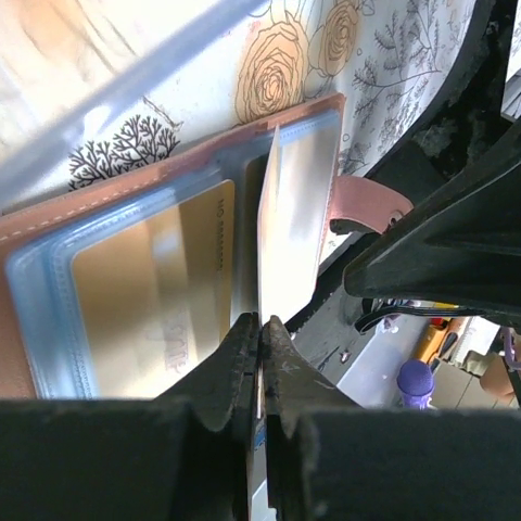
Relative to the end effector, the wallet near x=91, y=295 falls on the left.
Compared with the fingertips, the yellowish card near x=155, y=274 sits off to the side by 0.030 metres left.
